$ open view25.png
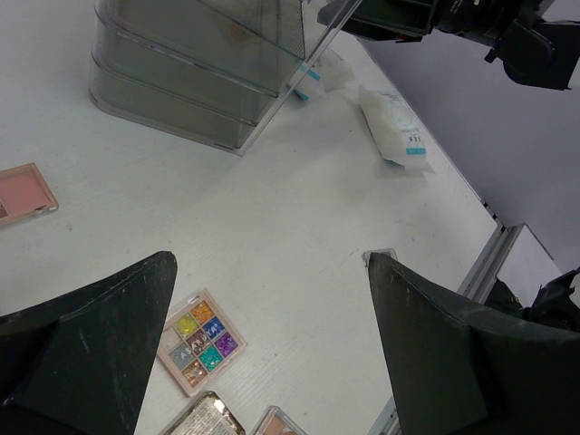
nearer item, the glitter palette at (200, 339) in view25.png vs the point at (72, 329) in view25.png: point at (72, 329) in view25.png
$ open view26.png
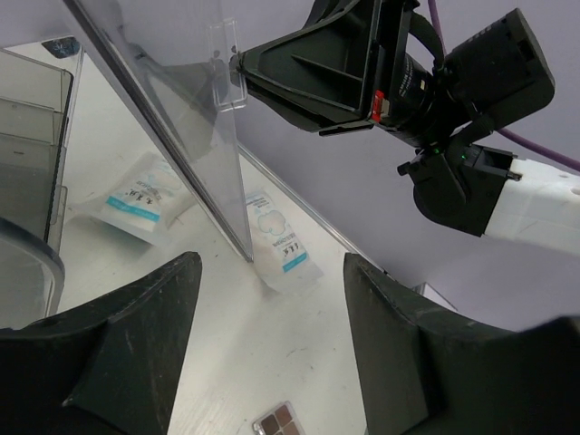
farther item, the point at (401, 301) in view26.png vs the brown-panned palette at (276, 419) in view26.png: brown-panned palette at (276, 419) in view26.png
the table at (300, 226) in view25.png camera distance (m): 0.449
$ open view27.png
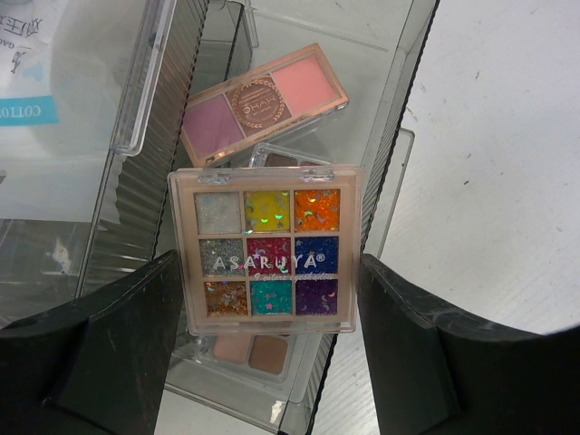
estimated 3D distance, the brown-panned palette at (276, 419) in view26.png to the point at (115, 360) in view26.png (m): 0.386
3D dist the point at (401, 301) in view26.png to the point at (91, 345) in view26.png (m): 0.071
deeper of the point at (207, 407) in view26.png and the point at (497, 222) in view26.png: point at (207, 407) in view26.png
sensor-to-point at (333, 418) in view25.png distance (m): 0.371
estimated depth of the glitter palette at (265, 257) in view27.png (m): 0.137
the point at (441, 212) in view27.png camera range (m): 0.267
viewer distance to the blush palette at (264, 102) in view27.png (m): 0.222
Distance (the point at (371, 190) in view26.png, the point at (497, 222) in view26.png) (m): 0.352
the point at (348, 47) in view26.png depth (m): 0.226
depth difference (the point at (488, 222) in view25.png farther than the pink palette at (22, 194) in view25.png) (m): 0.360
